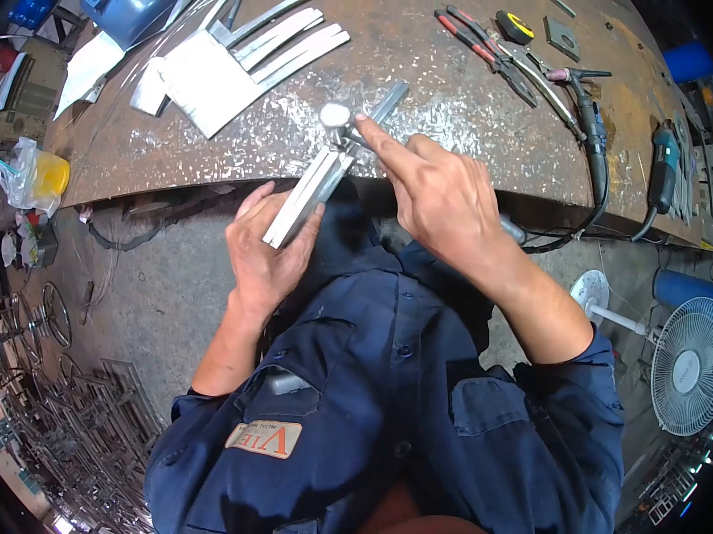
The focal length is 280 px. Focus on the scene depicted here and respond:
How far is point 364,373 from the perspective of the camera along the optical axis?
0.826 feet

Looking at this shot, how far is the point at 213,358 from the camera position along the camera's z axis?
305 millimetres

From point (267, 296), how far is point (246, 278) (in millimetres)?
27

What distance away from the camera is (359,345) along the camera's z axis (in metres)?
0.29

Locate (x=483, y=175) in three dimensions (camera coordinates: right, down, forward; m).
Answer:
(0.109, -0.078, 0.208)

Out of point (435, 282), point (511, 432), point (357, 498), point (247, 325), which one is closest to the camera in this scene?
point (357, 498)

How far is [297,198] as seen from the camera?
0.787 ft

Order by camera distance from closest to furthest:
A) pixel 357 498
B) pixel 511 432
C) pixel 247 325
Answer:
pixel 357 498
pixel 511 432
pixel 247 325

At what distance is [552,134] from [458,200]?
0.28 m

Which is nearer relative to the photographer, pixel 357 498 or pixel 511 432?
pixel 357 498

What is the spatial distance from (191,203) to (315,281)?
2.643 ft

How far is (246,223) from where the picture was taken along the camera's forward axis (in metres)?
0.23

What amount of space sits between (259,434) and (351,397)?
0.310 feet

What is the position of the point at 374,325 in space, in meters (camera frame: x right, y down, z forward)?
(0.021, 0.067, 0.313)

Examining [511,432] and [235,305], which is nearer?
[511,432]

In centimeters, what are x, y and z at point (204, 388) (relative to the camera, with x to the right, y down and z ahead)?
(-20.5, 16.7, 30.6)

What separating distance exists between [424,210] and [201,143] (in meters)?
0.31

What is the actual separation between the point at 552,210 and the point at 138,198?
151.3 cm

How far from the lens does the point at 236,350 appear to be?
0.949 feet

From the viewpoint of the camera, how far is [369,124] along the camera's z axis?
0.698 feet

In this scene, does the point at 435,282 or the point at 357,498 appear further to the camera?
the point at 435,282

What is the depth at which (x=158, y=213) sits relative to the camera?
38.42 inches

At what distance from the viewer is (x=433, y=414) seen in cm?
18.6
